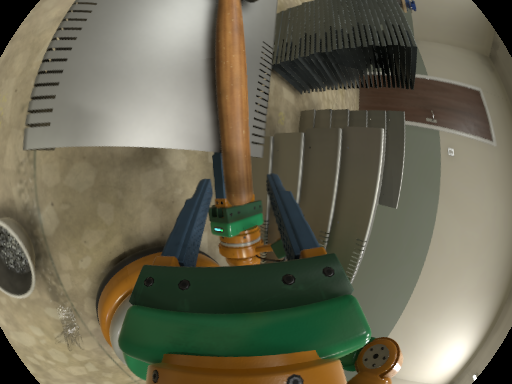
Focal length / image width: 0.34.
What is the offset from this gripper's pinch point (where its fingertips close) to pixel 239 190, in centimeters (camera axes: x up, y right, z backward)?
(-0.6, 0.0, -0.1)

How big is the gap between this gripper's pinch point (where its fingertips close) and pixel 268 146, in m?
0.250

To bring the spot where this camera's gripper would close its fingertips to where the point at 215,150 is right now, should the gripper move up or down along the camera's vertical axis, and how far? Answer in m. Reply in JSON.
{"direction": "up", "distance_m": 0.033}

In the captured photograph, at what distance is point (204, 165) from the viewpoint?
449mm

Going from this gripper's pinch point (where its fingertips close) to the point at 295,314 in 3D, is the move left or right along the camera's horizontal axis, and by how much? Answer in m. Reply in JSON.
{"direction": "right", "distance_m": 0.028}

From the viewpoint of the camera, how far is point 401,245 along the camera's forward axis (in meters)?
1.277

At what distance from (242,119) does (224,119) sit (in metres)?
0.016

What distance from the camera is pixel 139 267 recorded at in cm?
27.1

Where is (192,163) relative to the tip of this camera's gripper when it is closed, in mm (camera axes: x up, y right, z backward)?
(65, -146, -254)

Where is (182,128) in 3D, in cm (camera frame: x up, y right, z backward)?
(5.5, -6.4, -13.5)

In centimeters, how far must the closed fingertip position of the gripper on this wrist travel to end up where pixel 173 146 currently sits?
7.1

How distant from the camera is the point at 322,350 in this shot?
0.099 feet

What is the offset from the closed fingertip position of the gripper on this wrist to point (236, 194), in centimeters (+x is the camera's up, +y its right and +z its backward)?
(-1.0, -0.3, -0.1)

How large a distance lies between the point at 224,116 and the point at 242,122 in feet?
0.057

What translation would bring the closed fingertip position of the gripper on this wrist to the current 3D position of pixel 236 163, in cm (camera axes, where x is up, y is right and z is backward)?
(1.9, -0.2, 0.8)

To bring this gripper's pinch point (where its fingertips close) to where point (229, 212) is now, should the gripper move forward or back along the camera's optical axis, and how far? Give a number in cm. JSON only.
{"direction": "forward", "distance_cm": 5.1}

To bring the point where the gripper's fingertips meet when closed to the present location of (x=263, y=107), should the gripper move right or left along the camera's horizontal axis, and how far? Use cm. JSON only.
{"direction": "right", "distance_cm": 2.6}

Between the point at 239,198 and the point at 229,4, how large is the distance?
0.686 ft

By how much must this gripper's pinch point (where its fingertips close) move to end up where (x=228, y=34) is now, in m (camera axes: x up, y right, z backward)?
(0.140, -0.009, 0.053)

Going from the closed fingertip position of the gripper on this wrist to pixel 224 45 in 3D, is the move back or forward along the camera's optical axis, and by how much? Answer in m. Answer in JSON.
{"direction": "back", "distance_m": 0.049}
